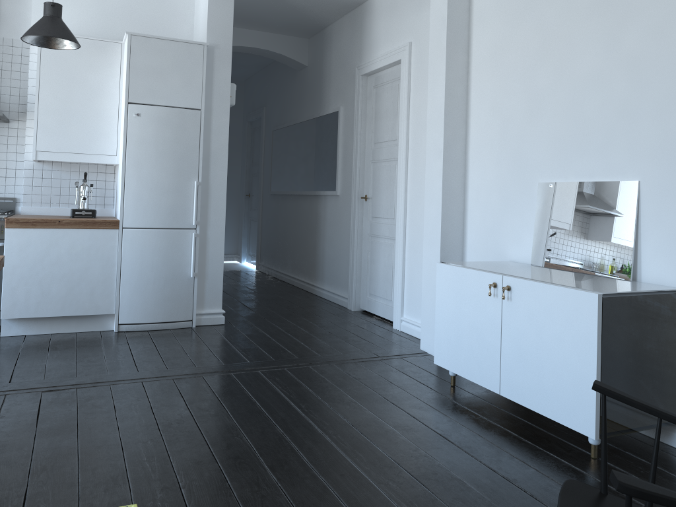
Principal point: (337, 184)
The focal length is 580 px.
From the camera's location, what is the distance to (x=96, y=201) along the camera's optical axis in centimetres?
516

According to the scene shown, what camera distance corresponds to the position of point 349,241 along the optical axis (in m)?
5.96

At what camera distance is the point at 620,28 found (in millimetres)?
3077

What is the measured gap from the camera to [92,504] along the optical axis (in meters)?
2.03

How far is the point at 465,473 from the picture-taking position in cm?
236

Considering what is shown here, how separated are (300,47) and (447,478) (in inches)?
227

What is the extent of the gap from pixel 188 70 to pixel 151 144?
27.0 inches

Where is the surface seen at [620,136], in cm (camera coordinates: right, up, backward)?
(148, 25, -304)

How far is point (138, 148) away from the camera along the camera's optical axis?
4.63m

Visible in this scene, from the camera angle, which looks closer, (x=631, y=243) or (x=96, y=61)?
(x=631, y=243)

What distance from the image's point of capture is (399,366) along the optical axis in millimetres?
3863

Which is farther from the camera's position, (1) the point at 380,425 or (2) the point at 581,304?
(1) the point at 380,425

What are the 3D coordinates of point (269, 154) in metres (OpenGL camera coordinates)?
(-1.00, 0.44, -8.54)

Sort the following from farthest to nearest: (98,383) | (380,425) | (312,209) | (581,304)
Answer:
(312,209) > (98,383) > (380,425) > (581,304)

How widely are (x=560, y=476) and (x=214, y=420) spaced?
1573mm

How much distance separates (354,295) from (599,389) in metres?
4.36

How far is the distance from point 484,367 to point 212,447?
146 cm

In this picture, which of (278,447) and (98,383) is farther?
(98,383)

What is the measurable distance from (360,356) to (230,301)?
7.84ft

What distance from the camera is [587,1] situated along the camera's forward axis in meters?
3.29

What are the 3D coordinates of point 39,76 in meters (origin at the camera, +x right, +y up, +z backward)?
(-2.38, 0.86, -4.64)

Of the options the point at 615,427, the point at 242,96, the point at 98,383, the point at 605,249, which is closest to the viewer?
the point at 605,249

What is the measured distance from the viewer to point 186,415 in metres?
2.88
